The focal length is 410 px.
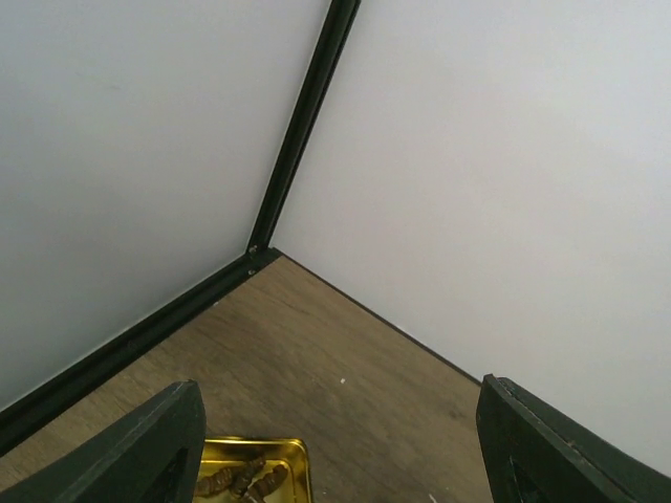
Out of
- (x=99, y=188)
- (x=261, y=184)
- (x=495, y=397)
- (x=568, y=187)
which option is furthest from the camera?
(x=261, y=184)

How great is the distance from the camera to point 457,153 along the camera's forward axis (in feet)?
1.92

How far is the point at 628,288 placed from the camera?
1.843ft

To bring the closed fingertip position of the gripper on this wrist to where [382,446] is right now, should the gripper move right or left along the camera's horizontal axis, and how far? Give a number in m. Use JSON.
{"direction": "right", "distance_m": 0.053}

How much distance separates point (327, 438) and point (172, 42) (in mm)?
455

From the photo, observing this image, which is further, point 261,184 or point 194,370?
point 261,184

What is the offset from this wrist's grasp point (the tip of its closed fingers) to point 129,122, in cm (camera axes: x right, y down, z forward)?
(-19.2, -15.6, 27.6)

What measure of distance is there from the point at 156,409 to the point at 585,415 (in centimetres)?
76.4

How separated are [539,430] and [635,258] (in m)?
0.60

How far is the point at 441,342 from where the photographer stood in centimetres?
71.8

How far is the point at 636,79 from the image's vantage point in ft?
1.55

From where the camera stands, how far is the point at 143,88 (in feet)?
1.19

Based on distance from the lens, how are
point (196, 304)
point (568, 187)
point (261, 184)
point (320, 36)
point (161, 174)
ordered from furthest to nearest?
1. point (261, 184)
2. point (196, 304)
3. point (320, 36)
4. point (568, 187)
5. point (161, 174)

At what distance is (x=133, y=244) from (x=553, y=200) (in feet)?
1.78

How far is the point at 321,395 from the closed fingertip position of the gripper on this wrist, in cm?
47.5

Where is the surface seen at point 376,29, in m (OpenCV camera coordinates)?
(0.052, -0.313, 0.567)

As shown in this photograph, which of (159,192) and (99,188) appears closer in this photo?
(99,188)

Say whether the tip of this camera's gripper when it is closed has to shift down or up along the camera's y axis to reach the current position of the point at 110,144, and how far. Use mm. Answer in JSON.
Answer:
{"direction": "up", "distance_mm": 134}

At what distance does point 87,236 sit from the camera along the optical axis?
15.83 inches

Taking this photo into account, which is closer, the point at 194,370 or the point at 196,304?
the point at 194,370

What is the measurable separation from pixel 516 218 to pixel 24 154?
0.57 meters

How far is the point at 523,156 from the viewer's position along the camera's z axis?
55.3 centimetres

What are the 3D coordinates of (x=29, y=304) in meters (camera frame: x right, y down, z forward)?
(-0.294, 0.047, 0.384)

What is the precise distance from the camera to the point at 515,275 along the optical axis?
0.62 metres

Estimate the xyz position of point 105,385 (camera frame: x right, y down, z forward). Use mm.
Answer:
(-255, 142, 443)

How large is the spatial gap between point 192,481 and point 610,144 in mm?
590

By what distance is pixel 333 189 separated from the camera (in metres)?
0.69
